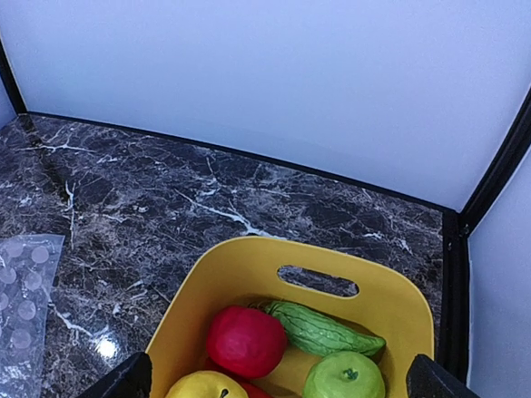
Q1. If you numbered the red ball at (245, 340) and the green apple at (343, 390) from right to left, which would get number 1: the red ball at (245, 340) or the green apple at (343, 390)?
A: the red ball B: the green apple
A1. B

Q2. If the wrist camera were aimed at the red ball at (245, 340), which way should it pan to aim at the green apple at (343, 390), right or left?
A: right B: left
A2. A

